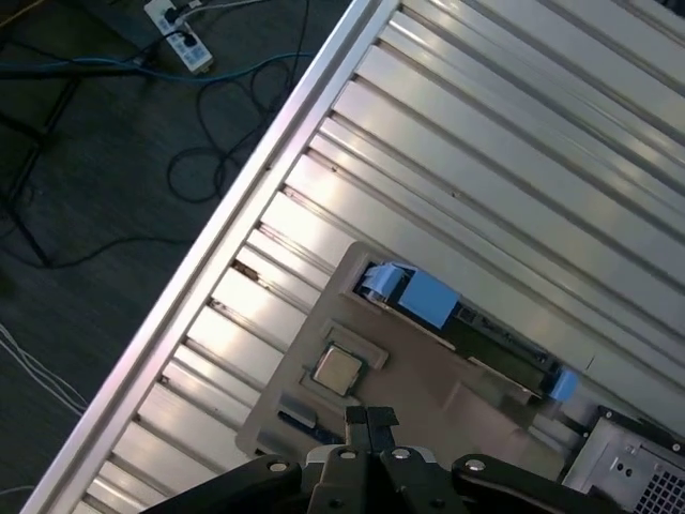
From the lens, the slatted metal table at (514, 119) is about 386 mm away.
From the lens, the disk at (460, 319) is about 223 mm away.
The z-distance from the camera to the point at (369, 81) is 385 mm.
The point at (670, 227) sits 388 mm from the camera.
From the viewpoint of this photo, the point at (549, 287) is 383 mm away.
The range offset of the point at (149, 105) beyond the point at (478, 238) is 829 mm.
